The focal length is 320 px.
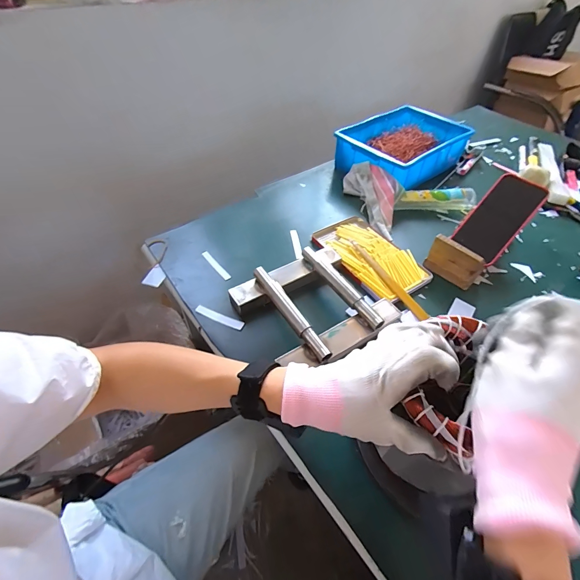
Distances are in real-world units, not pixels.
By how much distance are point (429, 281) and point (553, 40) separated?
1.538 meters

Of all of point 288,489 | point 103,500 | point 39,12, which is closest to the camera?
point 103,500

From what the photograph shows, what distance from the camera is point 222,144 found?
4.382 ft

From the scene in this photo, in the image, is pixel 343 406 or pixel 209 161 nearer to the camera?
pixel 343 406

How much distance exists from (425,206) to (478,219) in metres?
0.119

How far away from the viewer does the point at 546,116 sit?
1.449 m

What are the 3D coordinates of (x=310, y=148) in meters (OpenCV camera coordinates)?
(0.091, -0.619, 1.422)

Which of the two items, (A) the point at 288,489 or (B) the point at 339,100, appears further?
(B) the point at 339,100

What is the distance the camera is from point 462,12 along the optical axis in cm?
125.3

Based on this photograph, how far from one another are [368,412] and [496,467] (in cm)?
10.1

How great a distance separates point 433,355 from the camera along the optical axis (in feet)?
0.764

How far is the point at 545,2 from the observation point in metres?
1.465

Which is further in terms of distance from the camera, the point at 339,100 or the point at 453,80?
the point at 453,80

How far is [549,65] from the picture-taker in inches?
52.81

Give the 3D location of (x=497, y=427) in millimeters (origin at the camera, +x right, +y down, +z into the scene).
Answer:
(117, 77, 183)

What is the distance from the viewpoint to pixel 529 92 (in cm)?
142.0

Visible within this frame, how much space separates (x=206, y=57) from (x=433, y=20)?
890 mm

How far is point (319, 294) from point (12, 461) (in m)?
0.403

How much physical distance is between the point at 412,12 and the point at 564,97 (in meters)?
0.774

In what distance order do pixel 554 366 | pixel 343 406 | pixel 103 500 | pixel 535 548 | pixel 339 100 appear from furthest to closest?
pixel 339 100 → pixel 103 500 → pixel 343 406 → pixel 554 366 → pixel 535 548

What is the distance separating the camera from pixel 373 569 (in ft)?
1.022

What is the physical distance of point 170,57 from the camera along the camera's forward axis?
903 mm

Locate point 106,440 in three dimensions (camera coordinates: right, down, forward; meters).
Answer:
(-0.363, 0.299, 0.641)
